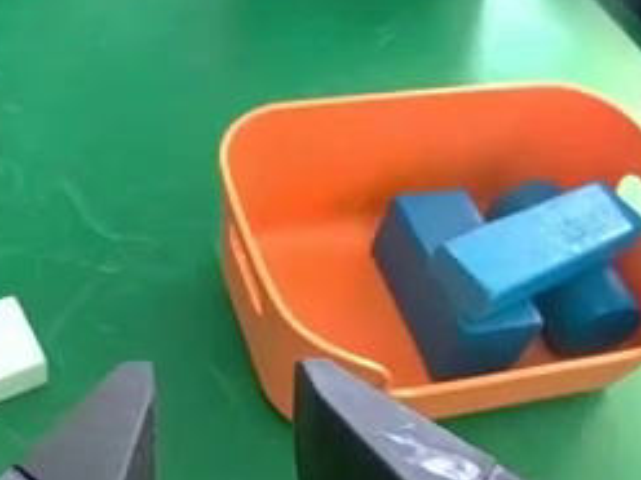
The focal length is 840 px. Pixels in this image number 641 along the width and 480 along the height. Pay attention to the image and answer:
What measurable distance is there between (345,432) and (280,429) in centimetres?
18.3

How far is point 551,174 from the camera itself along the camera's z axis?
0.33 m

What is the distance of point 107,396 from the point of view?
90 mm

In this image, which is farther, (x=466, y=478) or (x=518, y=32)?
(x=518, y=32)

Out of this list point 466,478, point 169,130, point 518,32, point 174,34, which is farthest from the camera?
point 518,32

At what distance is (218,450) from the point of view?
0.26 metres

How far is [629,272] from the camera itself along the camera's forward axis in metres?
0.31

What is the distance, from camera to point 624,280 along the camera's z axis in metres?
0.31

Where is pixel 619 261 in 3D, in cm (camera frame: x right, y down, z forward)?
(10.1, 0.8, 31.5)

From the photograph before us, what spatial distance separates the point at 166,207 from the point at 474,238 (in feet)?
0.37

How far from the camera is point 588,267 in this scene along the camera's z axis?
295 millimetres

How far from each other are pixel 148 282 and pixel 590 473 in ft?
0.52

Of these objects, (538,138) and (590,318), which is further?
(538,138)

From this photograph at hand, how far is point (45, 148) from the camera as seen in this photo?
12.81 inches

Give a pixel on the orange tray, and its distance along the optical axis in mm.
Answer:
(479, 243), 280 mm

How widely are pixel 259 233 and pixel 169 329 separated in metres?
0.05

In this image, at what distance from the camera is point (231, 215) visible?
25.2 cm

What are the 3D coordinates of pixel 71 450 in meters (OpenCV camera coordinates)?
(-0.023, 0.020, 0.075)
